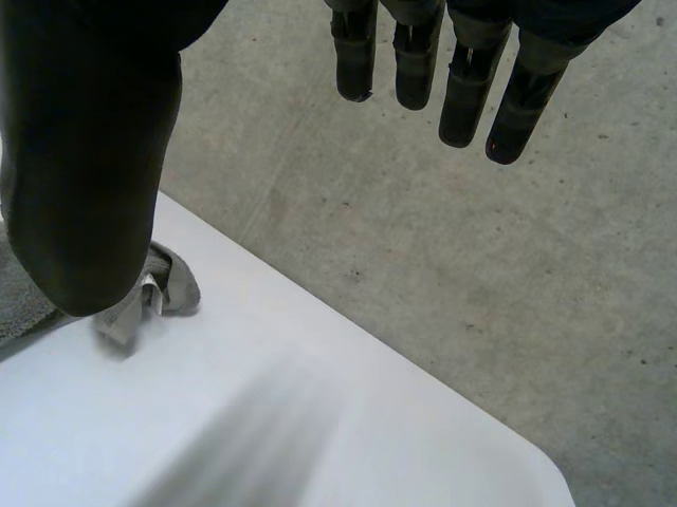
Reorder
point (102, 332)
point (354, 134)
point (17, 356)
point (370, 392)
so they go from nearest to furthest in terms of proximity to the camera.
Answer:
point (17, 356)
point (102, 332)
point (370, 392)
point (354, 134)

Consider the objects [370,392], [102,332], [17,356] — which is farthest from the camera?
[370,392]

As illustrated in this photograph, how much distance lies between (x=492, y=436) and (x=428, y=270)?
0.880ft

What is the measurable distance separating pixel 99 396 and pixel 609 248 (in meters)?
0.66

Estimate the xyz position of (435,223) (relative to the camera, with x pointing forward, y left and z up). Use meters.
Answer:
(0.660, -0.159, 0.042)

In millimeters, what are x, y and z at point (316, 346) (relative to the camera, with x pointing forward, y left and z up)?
(595, 26, -138)

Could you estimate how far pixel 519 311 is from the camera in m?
0.65

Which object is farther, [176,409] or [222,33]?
[222,33]

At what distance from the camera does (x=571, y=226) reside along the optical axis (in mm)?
609

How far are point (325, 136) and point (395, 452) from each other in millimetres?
473

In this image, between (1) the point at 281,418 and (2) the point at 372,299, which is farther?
(2) the point at 372,299

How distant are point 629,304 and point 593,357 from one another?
96 mm

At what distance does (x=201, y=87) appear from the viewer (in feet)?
2.37

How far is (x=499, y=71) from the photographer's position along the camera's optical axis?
59.8 centimetres

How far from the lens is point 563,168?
0.60 meters

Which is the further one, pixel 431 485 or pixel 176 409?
pixel 431 485

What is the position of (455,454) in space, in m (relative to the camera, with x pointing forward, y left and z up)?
(0.529, -0.154, -0.262)

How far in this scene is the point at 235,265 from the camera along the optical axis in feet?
2.23

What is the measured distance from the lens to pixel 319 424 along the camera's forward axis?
450mm

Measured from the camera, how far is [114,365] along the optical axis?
38.2cm

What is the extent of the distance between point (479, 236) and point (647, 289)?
0.25 m

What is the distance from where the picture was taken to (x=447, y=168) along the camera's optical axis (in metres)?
0.64

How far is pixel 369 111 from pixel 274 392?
441 millimetres
